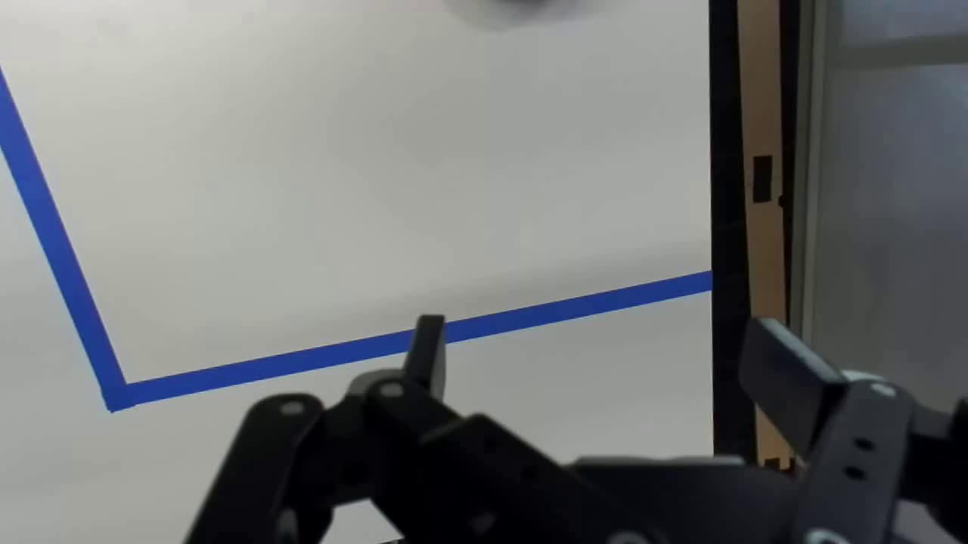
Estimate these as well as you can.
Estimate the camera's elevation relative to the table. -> About 20.8 inches.
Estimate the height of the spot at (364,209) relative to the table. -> About 0.0 inches.
